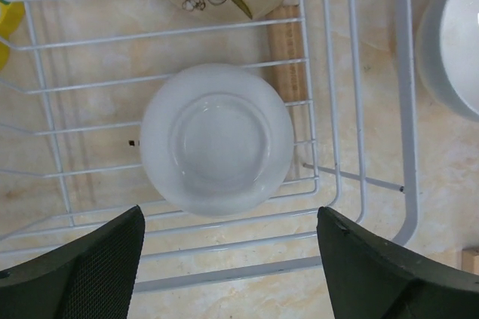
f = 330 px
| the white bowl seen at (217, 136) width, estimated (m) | 0.10 |
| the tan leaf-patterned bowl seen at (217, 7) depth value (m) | 0.21 |
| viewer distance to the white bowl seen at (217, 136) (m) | 0.19 |
